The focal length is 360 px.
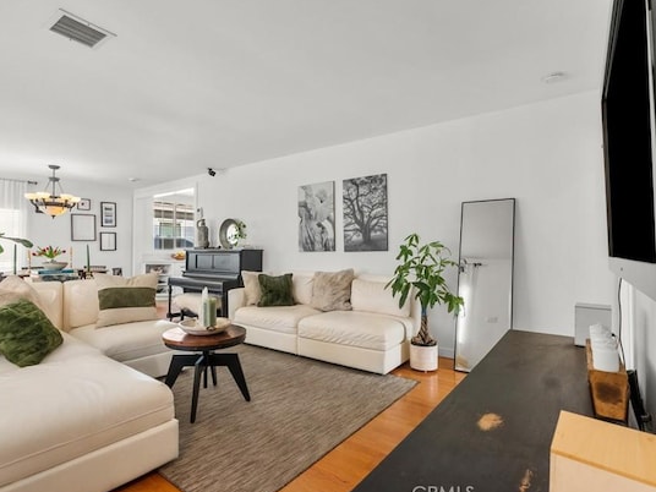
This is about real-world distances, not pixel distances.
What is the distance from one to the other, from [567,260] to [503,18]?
221cm

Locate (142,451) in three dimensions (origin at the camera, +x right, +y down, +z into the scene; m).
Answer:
(-0.94, 1.03, 1.78)

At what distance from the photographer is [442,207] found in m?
4.04

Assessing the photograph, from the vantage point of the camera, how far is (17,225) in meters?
6.37

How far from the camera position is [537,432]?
0.84 metres

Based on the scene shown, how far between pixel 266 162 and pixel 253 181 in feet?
1.29

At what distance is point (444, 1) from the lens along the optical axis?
80.4 inches

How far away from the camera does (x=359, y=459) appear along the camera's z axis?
205 centimetres

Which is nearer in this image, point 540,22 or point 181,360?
point 540,22

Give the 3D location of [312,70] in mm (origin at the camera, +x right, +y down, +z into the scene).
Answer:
(-123, -1368, 2786)

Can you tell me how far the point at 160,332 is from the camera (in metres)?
3.15

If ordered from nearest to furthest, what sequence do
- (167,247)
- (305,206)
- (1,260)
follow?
(305,206) → (1,260) → (167,247)

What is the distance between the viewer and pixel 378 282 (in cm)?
409

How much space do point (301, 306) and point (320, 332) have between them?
849 millimetres

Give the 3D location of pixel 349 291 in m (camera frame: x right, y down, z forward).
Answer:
(0.24, 0.53, 4.21)

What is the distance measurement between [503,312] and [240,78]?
3184 millimetres

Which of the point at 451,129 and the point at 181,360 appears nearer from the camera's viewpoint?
the point at 181,360

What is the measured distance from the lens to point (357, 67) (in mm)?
2762

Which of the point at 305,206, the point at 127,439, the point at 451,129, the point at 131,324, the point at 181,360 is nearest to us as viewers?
the point at 127,439

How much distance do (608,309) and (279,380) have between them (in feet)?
8.18

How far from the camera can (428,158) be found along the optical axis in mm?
4125

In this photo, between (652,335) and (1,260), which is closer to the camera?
(652,335)

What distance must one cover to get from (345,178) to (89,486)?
13.1 ft
